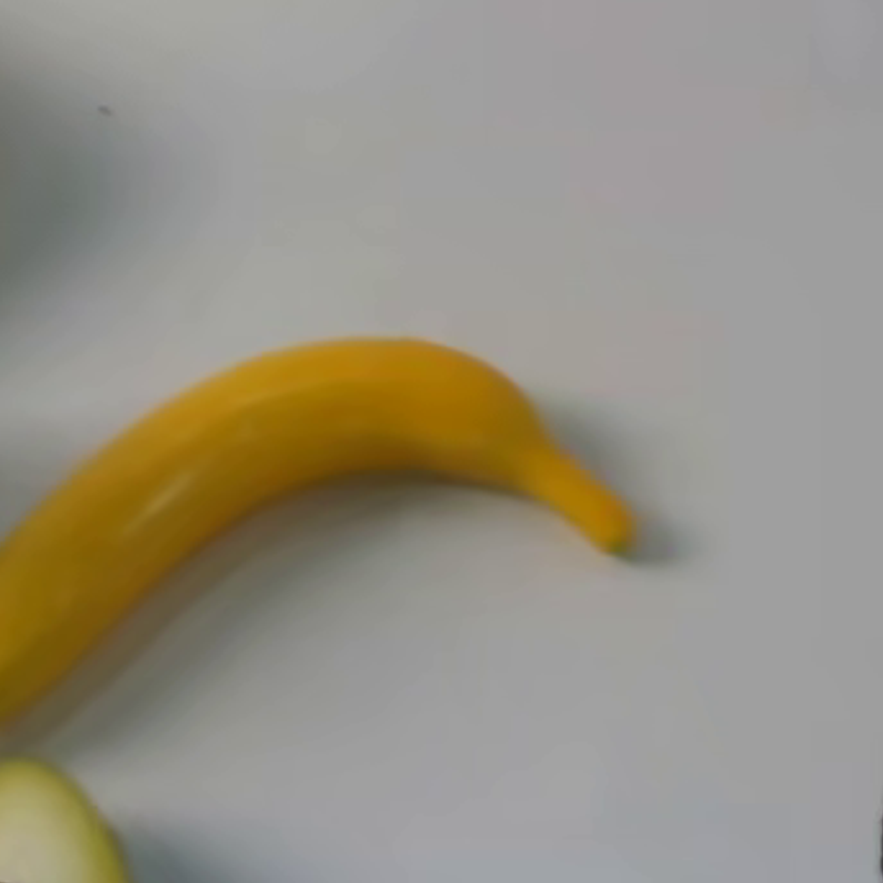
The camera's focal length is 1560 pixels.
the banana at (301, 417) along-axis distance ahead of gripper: 275 millimetres.
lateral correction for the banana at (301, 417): Right.
